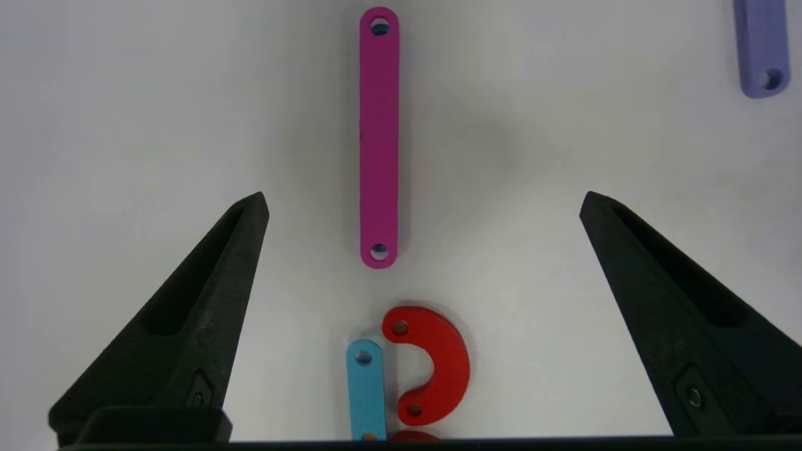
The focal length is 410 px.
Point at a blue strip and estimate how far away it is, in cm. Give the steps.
Position in the image: (363, 354)
Edge pixels: (348, 391), (383, 389)
Span in the image = sqrt((383 - 348)^2 + (391 - 389)^2) = 35 px
True span ≈ 2.0 cm
Distance from the camera = focal length * true span / span in the image = 410 * 2.0 / 35 = 23.4 cm
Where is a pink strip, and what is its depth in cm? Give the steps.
Position in the image: (377, 44)
Edge pixels: (360, 137), (398, 137)
Span in the image = 398 - 360 = 38 px
True span ≈ 1.9 cm
Distance from the camera = focal length * true span / span in the image = 410 * 1.9 / 38 = 20.5 cm
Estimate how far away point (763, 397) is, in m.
0.062
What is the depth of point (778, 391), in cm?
6.3
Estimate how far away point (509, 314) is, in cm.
22.6
